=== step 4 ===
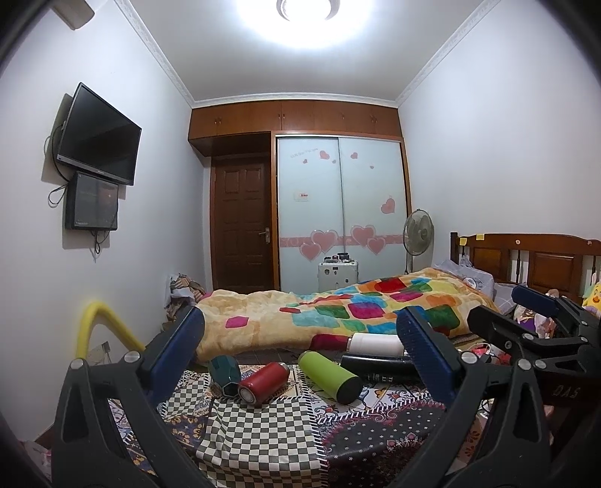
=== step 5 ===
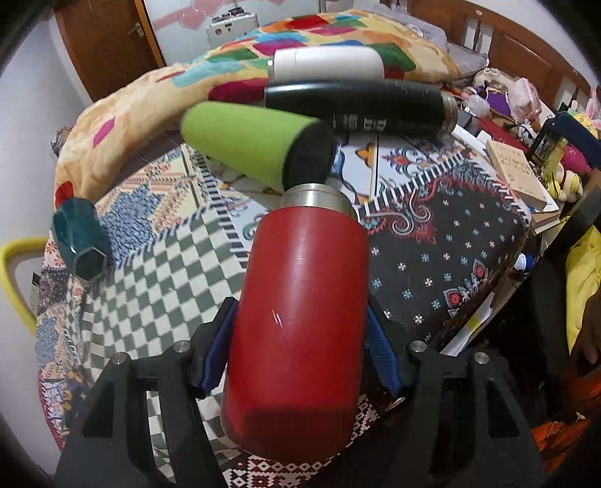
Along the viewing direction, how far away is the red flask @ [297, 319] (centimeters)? Approx. 7.9 centimeters
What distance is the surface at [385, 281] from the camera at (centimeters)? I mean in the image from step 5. Approx. 14.8 centimeters
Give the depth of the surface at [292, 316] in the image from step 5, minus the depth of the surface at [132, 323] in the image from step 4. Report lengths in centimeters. -115.1 centimeters
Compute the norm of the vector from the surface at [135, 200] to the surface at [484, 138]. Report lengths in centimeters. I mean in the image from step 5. Approx. 72.9 centimeters
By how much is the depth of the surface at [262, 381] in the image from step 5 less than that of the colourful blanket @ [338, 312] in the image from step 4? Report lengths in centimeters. 91.8 centimeters
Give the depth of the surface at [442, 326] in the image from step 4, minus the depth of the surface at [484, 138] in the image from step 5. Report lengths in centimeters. 42.8 centimeters
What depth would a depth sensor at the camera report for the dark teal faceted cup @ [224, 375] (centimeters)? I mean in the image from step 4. Approx. 40.7 centimeters
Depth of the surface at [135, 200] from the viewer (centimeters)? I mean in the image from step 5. Approx. 23.3 centimeters
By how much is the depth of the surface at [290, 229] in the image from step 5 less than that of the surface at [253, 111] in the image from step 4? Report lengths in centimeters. 225.5 centimeters
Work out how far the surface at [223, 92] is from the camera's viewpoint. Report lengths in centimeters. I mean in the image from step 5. Approx. 40.6 centimeters
